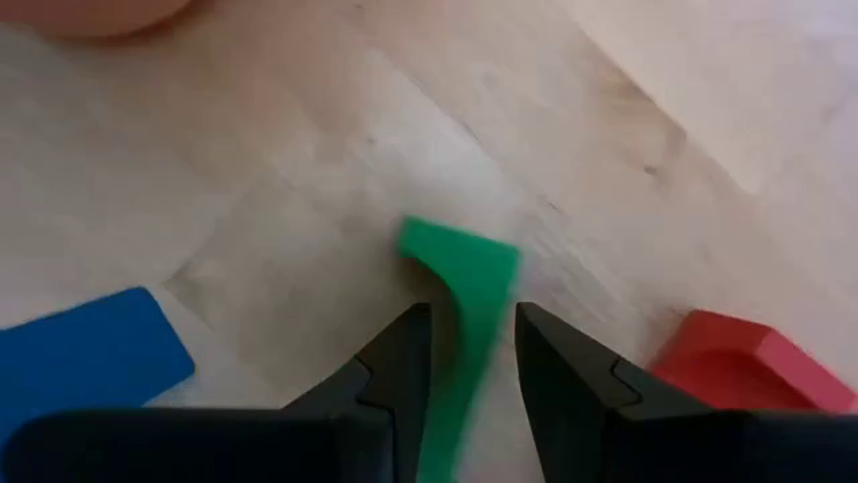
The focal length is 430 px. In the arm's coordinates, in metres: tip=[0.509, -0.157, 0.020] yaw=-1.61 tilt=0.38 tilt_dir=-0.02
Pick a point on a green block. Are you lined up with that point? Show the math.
Green block: at (461, 289)
Spot straight below the gripper: (470, 313)
Error right in the image ≈ -0.002 m
Error up in the image ≈ 0.007 m
Image right, in the arm's axes = (cos(yaw), sin(yaw)) = (cos(-1.61), sin(-1.61)) = (-0.039, -0.999)
Image up, in the arm's axes = (-sin(yaw), cos(yaw)) = (0.999, -0.039)
Move = error right × image right + error up × image up = -0.002 × (-0.039, -0.999) + 0.007 × (0.999, -0.039) = (0.007, 0.002) m
New position = tip + move = (0.509, -0.157) + (0.007, 0.002) = (0.516, -0.155) m
Distance to move = √(0.007² + 0.002²) = 0.007 m
Lined up (within 0.02 m)? 0.007 < 0.02, so yes
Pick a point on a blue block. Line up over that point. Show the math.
Blue block: at (87, 356)
Spot straight below the gripper: (470, 313)
Error right in the image ≈ -0.094 m
Error up in the image ≈ -0.009 m
Image right, in the arm's axes = (cos(yaw), sin(yaw)) = (cos(-1.61), sin(-1.61)) = (-0.039, -0.999)
Image up, in the arm's axes = (-sin(yaw), cos(yaw)) = (0.999, -0.039)
Move = error right × image right + error up × image up = -0.094 × (-0.039, -0.999) + (-0.009) × (0.999, -0.039) = (-0.005, 0.094) m
New position = tip + move = (0.509, -0.157) + (-0.005, 0.094) = (0.504, -0.063) m
Distance to move = √((-0.005)² + 0.094²) = 0.094 m
Lined up before moving (within 0.02 m)? 0.094 ≥ 0.02, so no
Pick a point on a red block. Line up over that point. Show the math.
Red block: at (744, 362)
Spot straight below the gripper: (470, 313)
Error right in the image ≈ 0.071 m
Error up in the image ≈ -0.011 m
Image right, in the arm's axes = (cos(yaw), sin(yaw)) = (cos(-1.61), sin(-1.61)) = (-0.039, -0.999)
Image up, in the arm's axes = (-sin(yaw), cos(yaw)) = (0.999, -0.039)
Move = error right × image right + error up × image up = 0.071 × (-0.039, -0.999) + (-0.011) × (0.999, -0.039) = (-0.014, -0.070) m
New position = tip + move = (0.509, -0.157) + (-0.014, -0.070) = (0.495, -0.227) m
Distance to move = √((-0.014)² + (-0.070)²) = 0.071 m
Lined up before moving (within 0.02 m)? 0.071 ≥ 0.02, so no
